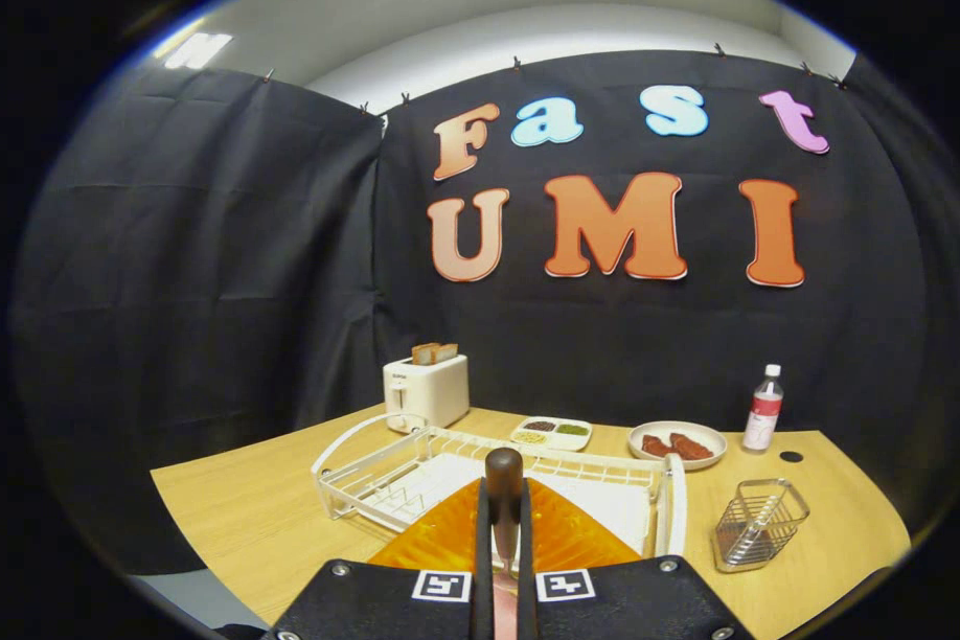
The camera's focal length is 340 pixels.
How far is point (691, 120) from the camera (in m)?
0.582
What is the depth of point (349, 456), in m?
0.507
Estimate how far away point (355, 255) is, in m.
0.994
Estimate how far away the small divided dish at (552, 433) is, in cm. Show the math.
Real span ≈ 14.7 cm
Edge pixels: (514, 429), (590, 438)
Span in pixels = √((590 - 514)² + (438 - 429)²) = 77 px
Distance = focal length · real span / span in pixels = 340 · 14.7 / 77 = 64.9 cm
